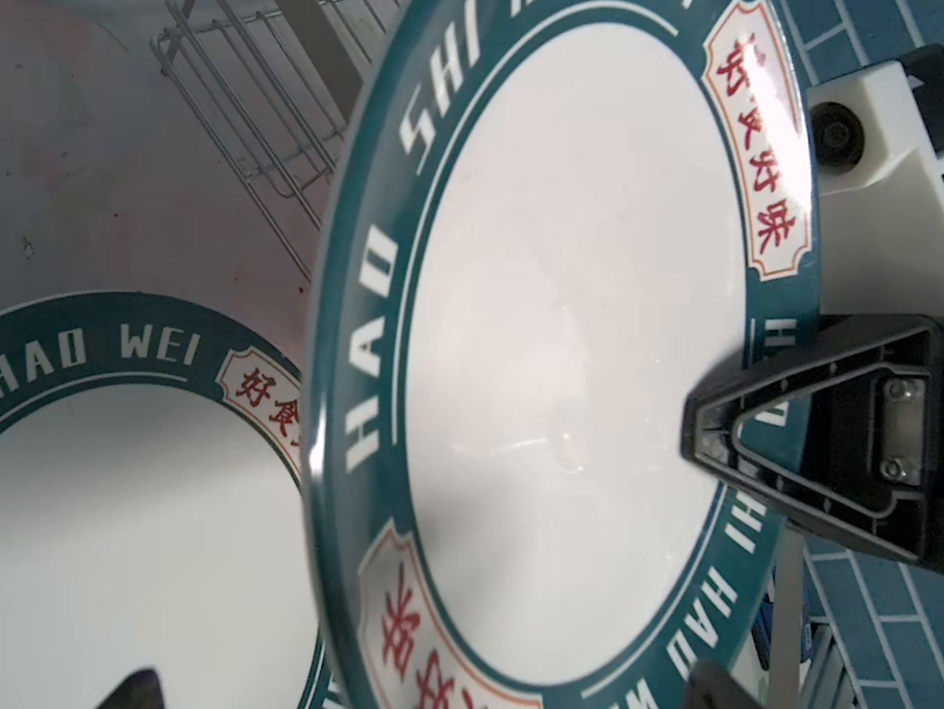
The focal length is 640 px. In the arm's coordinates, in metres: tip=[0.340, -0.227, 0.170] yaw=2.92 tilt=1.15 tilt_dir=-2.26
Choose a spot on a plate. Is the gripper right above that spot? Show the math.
Plate: at (569, 243)
Going straight down, the gripper lands at: (403, 695)
Offset right in the picture ≈ 0.029 m
Offset up in the picture ≈ 0.078 m
Picture right, in the arm's axes = (cos(yaw), sin(yaw)) = (cos(2.92), sin(2.92)) = (-0.976, 0.220)
Picture up, in the arm's axes = (-sin(yaw), cos(yaw)) = (-0.220, -0.976)
Move = offset right * picture right + offset up * picture up = 0.029 * (-0.976, 0.220) + 0.078 * (-0.220, -0.976) = (-0.045, -0.070) m
Target = tip + move = (0.340, -0.227) + (-0.045, -0.070) = (0.295, -0.297) m
Length of the move = sqrt((-0.045)^2 + (-0.070)^2) = 0.083 m
Lined up (within 0.02 m)? 0.083 >= 0.02, so no
